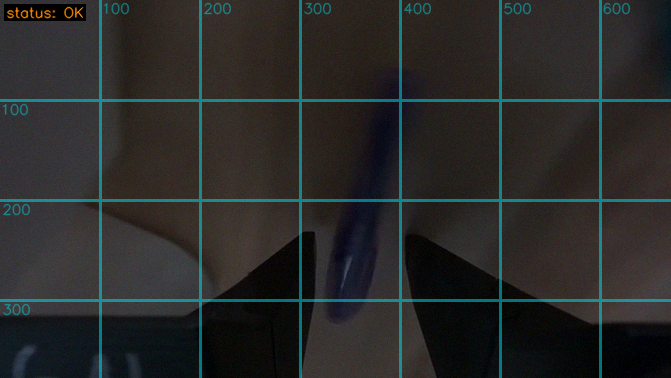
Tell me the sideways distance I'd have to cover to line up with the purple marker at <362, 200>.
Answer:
3 mm to the left
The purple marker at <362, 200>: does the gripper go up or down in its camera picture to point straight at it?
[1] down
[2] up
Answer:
[2] up
